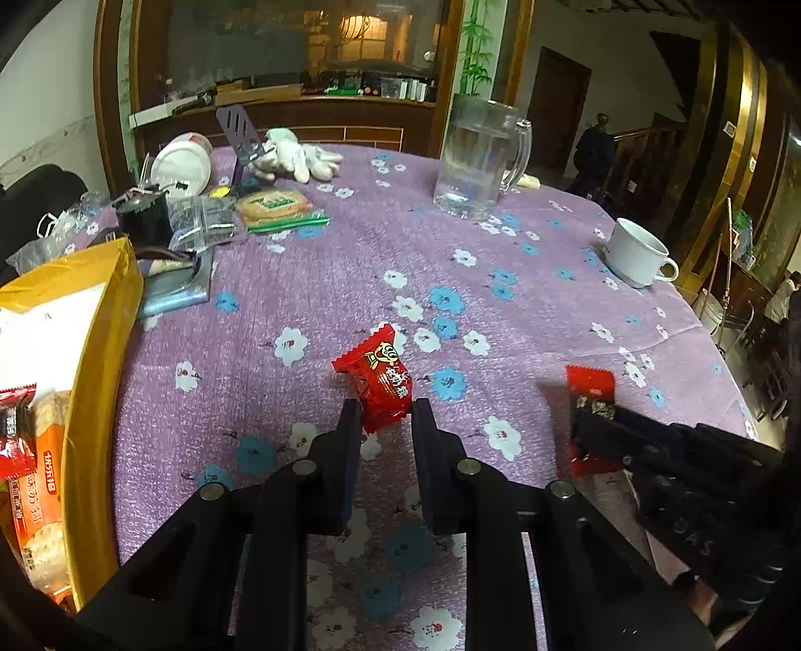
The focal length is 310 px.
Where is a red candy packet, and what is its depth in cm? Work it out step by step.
Position in the image: (376, 378)
Endpoints: (361, 343), (399, 421)
Span in pixels = sqrt((399 - 361)^2 + (421 - 343)^2) = 87 px
Actual span ≈ 3.7 cm
Depth = focal length * actual span / span in pixels = 310 * 3.7 / 87 = 13.2 cm
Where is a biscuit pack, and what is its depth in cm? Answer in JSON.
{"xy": [273, 206], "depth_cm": 28.6}
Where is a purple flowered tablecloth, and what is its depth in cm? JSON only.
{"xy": [351, 281], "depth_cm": 23.2}
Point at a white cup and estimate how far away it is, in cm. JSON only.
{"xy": [636, 253], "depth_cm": 27.3}
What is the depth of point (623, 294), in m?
0.28
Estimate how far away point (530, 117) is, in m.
3.27
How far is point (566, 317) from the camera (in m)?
0.24
